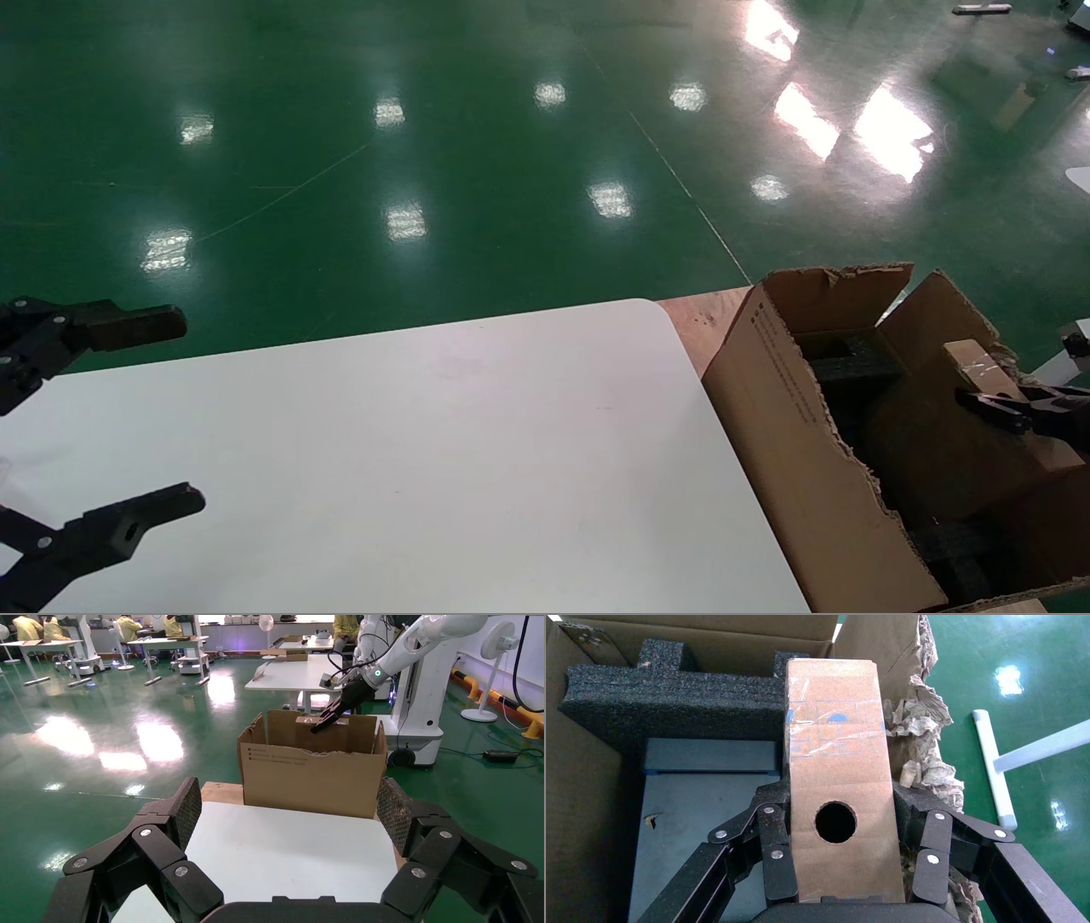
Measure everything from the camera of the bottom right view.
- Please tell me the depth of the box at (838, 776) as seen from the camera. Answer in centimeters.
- approx. 13.2 centimeters
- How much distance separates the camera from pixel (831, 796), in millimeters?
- approx. 129 millimeters
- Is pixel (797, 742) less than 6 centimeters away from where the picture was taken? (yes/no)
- no
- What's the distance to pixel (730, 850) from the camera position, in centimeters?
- approx. 10.0 centimeters
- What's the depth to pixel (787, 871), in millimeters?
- approx. 84 millimeters
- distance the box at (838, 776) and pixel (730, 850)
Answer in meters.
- approx. 0.058 meters
